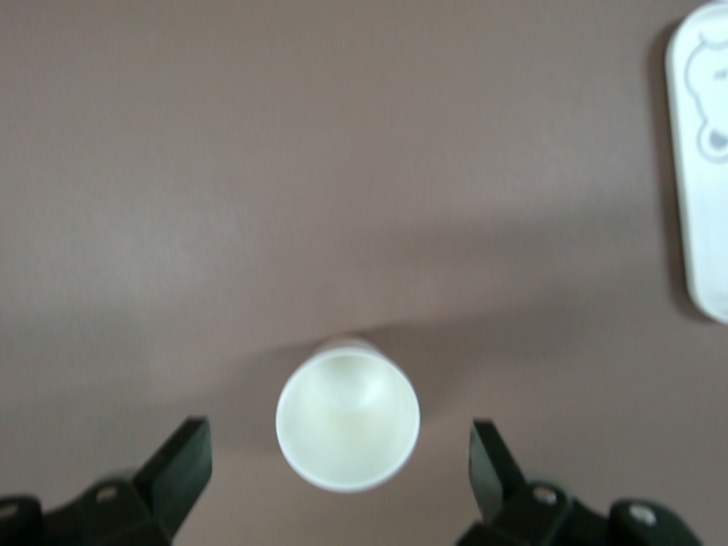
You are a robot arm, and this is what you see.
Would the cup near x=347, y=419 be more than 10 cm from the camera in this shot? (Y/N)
Y.
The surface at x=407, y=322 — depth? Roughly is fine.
32 cm.
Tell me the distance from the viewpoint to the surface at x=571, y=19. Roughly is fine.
31 cm.
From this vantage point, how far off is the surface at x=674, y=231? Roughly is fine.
32 cm.
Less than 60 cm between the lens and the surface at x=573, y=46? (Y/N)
Y.
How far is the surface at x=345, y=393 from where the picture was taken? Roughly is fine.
31 cm.
